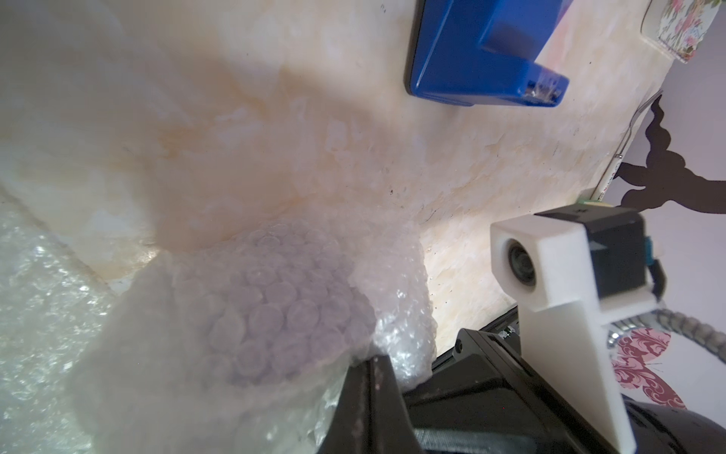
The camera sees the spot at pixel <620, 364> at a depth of 56 centimeters.
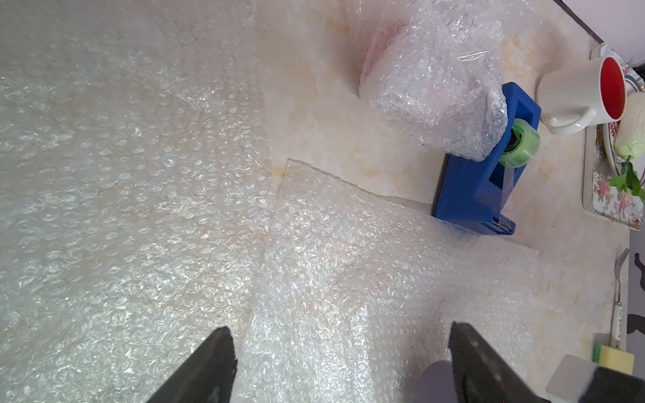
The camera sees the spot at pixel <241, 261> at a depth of 24 centimeters.
